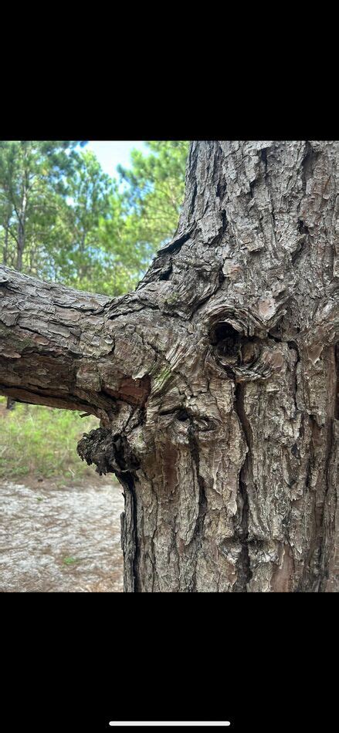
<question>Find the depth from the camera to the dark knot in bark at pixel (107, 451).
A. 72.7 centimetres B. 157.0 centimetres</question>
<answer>A. 72.7 centimetres</answer>
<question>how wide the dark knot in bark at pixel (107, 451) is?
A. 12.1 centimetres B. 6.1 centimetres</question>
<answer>B. 6.1 centimetres</answer>
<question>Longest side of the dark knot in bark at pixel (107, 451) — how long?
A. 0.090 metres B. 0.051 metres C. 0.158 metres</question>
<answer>A. 0.090 metres</answer>
